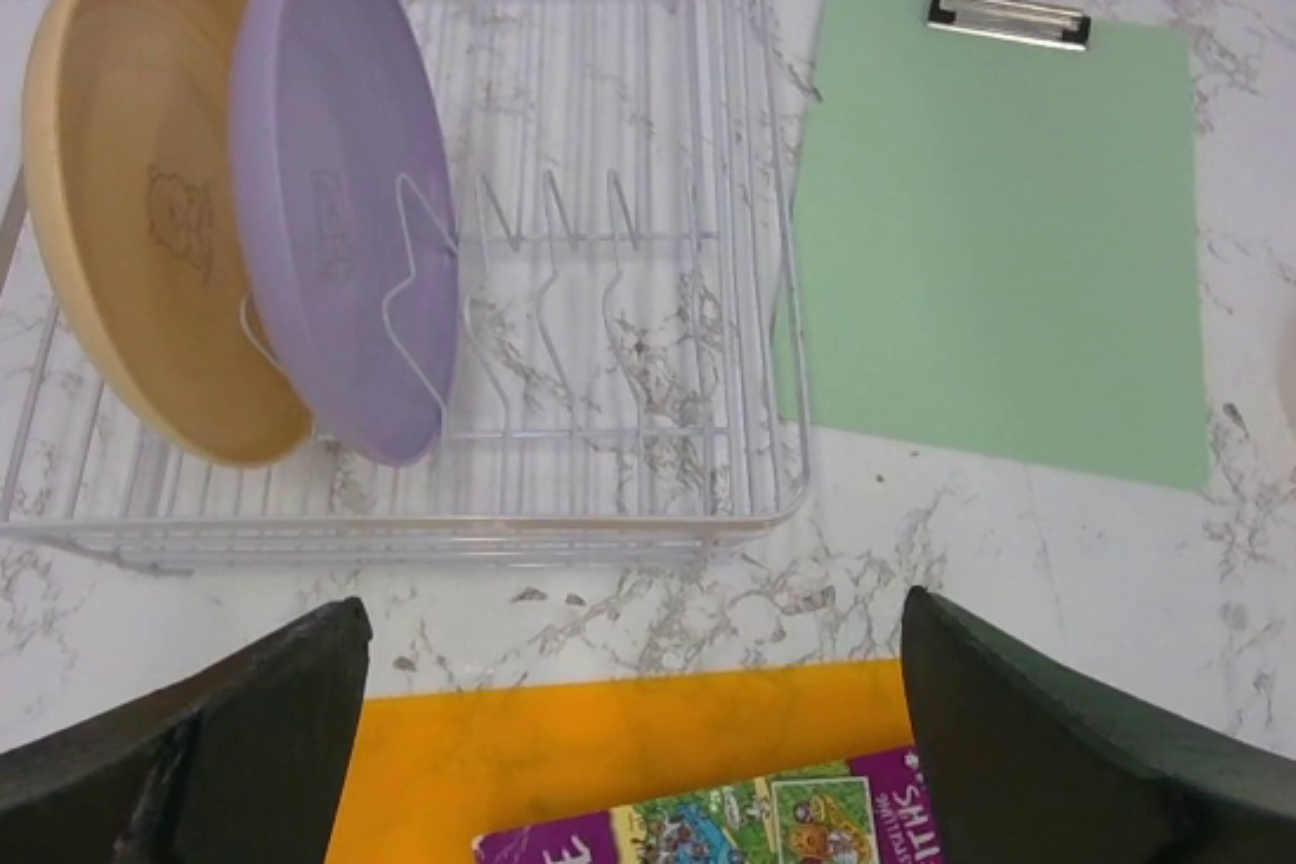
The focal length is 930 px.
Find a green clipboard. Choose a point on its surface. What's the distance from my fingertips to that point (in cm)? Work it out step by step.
Where the fingertips would meet: at (631, 621), depth ≈ 14.9 cm
Green clipboard: at (997, 237), depth ≈ 49.4 cm
Forward = object depth − fingertip depth = 49.4 − 14.9 = 34.5 cm
Right of the fingertips ≈ 19.2 cm
Down from the fingertips ≈ -16.3 cm
Distance = √(forward² + right² + down²) = √(34.5² + 19.2² + (-16.3)²) = 42.7 cm
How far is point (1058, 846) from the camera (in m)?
0.092
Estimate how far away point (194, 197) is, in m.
0.375
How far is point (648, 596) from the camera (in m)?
0.418
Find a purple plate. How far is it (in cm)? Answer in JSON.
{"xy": [336, 138], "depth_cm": 35.2}
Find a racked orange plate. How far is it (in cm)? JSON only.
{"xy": [126, 83], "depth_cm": 33.5}
